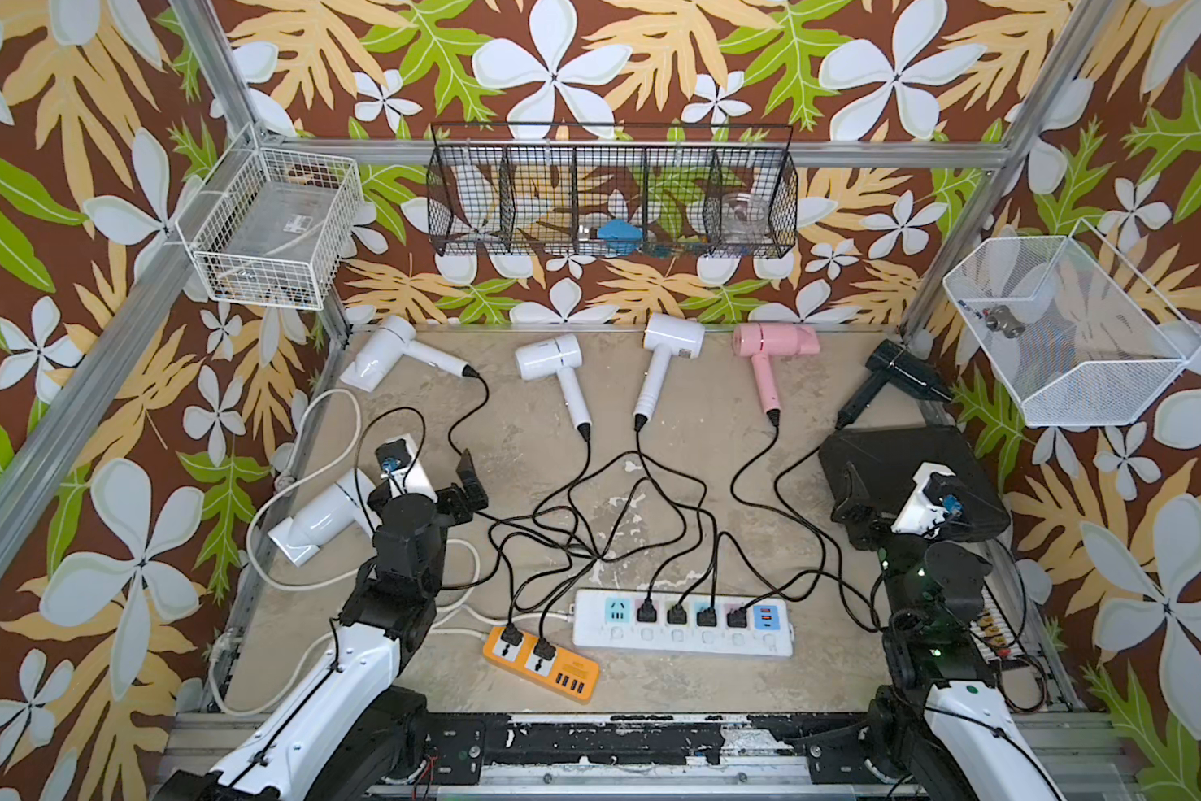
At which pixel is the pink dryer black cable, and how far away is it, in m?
(707, 617), 0.814 m
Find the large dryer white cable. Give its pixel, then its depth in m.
(256, 568), 0.918 m
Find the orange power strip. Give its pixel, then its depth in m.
(563, 672), 0.792 m
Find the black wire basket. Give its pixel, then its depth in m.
(507, 189), 0.983 m
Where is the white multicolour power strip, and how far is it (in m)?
(603, 618), 0.838 m
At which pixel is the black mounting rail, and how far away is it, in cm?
(834, 749), 74.9 cm
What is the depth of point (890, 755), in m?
0.68
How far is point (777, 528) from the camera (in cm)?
95.4
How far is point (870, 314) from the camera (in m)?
1.26
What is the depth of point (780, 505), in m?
0.98
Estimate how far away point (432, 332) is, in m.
1.25
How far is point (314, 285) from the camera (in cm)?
79.2
